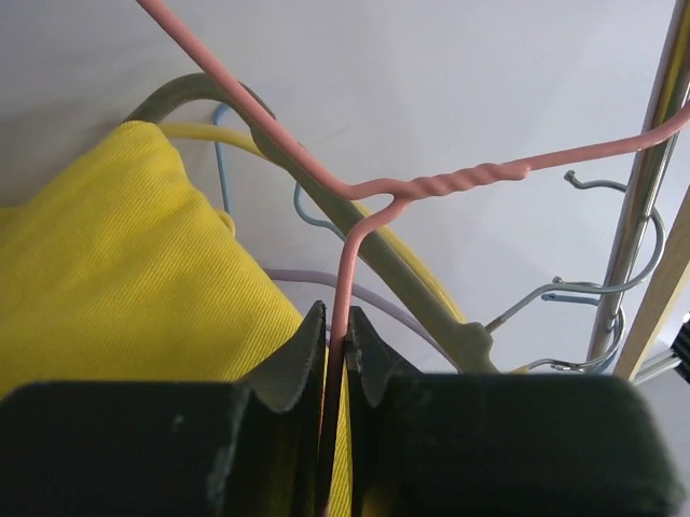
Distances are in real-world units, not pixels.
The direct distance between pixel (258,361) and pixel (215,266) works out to 40 millimeters.
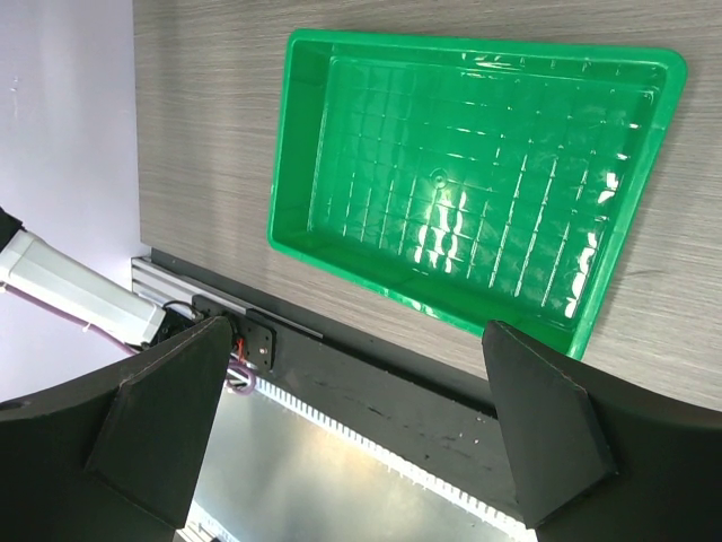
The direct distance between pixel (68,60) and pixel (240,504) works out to 802 millimeters.
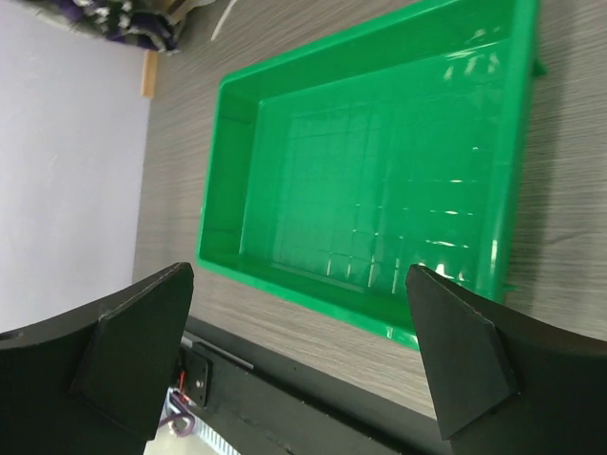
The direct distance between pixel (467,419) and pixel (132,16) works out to 714 millimeters.
